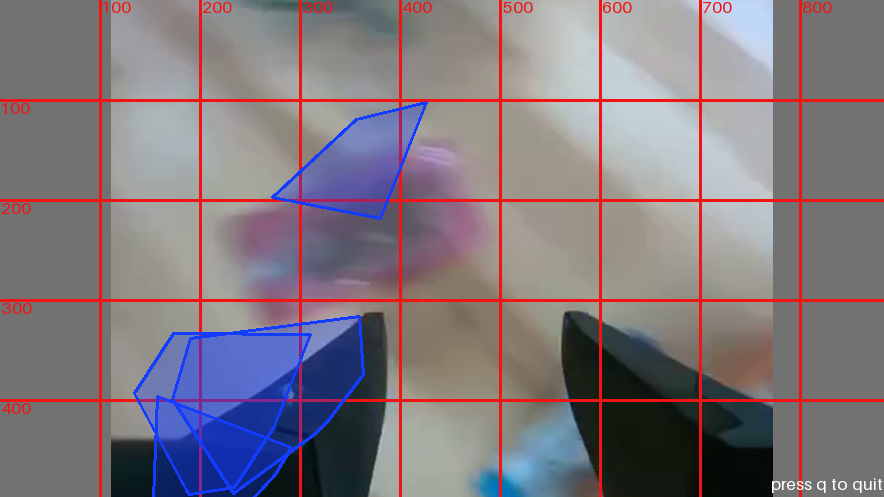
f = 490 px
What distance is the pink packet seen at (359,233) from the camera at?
230 mm
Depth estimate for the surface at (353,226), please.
231 mm
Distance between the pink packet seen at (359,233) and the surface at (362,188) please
22 mm
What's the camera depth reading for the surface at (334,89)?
241 mm
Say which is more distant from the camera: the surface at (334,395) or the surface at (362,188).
the surface at (362,188)
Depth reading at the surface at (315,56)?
243 mm
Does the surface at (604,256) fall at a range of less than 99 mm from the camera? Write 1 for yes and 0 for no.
0
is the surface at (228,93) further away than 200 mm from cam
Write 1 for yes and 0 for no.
1
